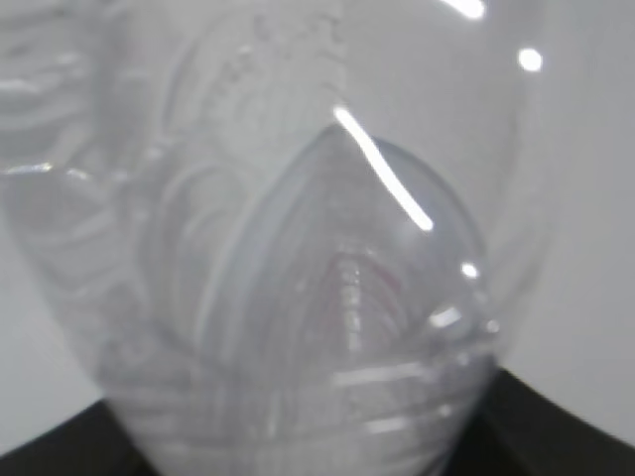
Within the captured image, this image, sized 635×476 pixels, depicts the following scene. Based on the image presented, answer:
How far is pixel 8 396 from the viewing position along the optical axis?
1.052 feet

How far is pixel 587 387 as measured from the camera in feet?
0.94

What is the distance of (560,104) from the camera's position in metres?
0.35

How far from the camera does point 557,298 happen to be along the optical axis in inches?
11.91

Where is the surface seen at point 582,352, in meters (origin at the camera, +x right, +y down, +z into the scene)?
(0.157, 0.079, 0.292)

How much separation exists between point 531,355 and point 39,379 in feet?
1.02

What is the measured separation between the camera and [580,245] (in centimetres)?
31.2

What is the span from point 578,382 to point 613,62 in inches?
9.03

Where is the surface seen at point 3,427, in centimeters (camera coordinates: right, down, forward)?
(-20.4, 13.4, 31.5)

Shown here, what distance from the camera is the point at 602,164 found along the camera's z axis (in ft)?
1.08

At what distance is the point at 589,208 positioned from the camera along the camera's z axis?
0.32m

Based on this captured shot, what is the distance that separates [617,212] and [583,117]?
72mm

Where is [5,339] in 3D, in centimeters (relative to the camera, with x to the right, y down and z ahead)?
(-20.7, 7.9, 32.3)

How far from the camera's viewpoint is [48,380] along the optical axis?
322 mm

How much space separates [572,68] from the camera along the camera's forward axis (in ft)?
1.18
